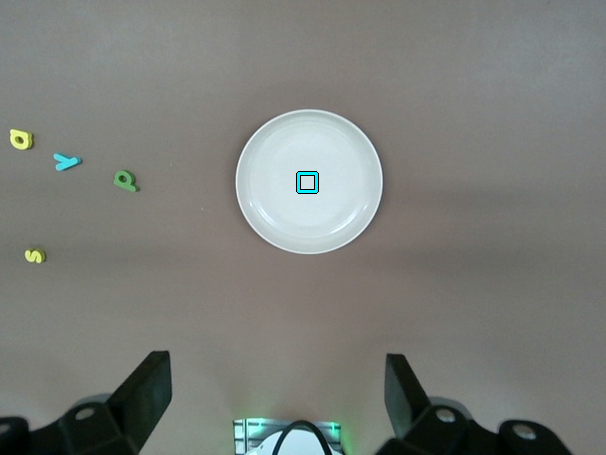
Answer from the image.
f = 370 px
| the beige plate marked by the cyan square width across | 0.199 meters. |
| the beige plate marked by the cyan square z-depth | 0.512 meters. |
